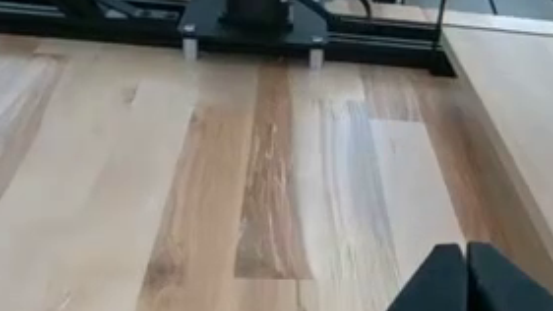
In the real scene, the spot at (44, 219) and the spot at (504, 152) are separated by 26.6 centimeters, point to point.
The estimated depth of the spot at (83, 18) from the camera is 57.4 centimeters.
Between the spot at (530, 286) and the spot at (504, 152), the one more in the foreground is the spot at (530, 286).
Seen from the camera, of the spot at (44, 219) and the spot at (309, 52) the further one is the spot at (309, 52).
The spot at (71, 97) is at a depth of 49.4 centimeters.
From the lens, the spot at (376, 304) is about 32.2 centimeters away.
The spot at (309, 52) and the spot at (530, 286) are 49.1 centimeters apart.
